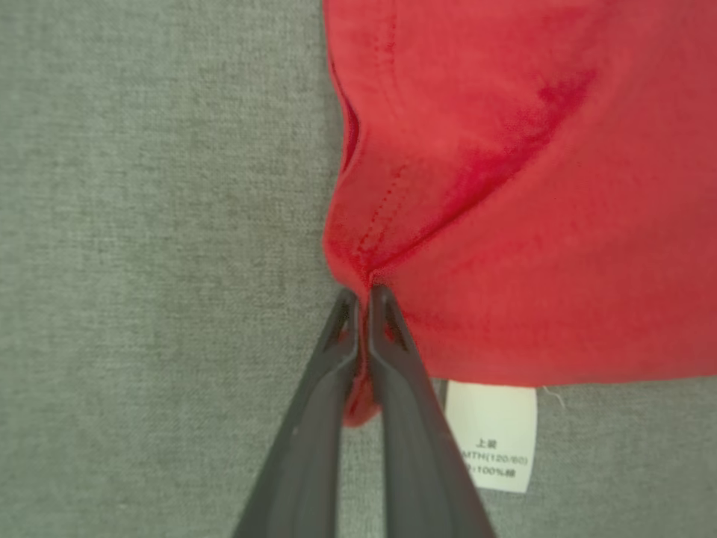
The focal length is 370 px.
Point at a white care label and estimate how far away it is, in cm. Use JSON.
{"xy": [491, 437], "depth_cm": 10.3}
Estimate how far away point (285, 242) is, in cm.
9.3
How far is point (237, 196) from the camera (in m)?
0.091
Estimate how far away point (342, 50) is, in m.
0.091
